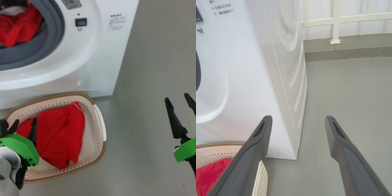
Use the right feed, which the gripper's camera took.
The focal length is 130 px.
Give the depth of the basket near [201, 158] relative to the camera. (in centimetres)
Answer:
41.6 centimetres
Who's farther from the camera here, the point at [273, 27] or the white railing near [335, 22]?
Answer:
the white railing near [335, 22]
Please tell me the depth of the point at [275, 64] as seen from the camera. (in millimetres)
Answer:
236 millimetres
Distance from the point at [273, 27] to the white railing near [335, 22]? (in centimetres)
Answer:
76.7 centimetres
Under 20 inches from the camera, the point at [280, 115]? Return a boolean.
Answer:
true
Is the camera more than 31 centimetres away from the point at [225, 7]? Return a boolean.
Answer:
false
